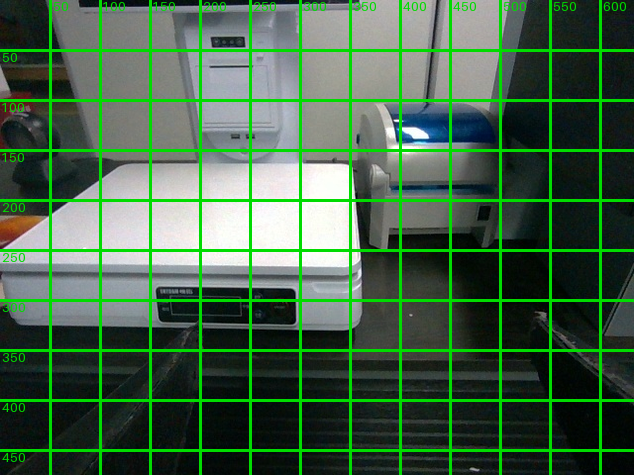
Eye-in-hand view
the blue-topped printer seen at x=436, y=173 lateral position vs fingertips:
0.13 meters to the right
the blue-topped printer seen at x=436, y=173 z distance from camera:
0.50 meters
